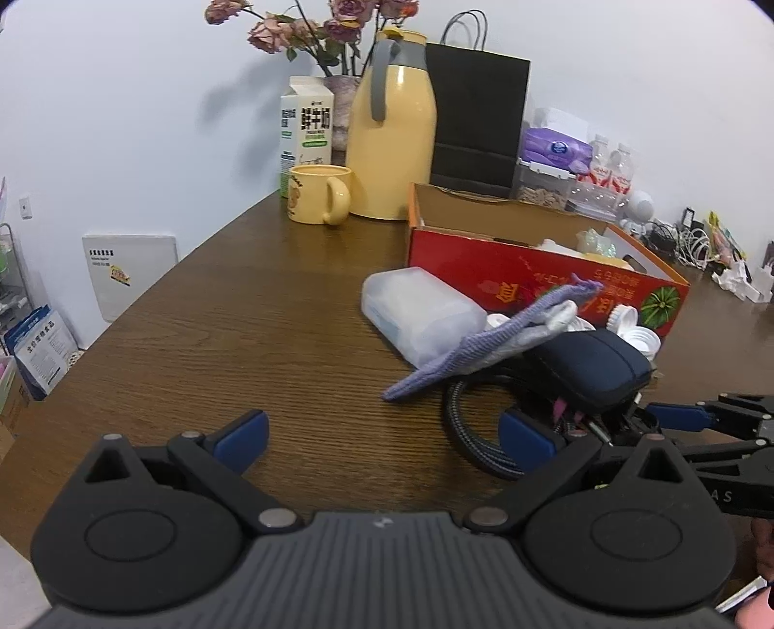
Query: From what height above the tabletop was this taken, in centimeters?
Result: The camera is at 17 centimetres.
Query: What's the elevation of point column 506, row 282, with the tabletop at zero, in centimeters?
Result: Its height is 4 centimetres.
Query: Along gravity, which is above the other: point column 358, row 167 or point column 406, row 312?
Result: Point column 358, row 167 is higher.
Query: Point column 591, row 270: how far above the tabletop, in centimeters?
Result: Its height is 6 centimetres.
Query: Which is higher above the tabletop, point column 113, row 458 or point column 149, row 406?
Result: Point column 113, row 458 is higher.
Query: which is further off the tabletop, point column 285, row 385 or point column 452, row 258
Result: It's point column 452, row 258.
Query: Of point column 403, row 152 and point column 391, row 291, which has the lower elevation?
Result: Point column 391, row 291 is lower.
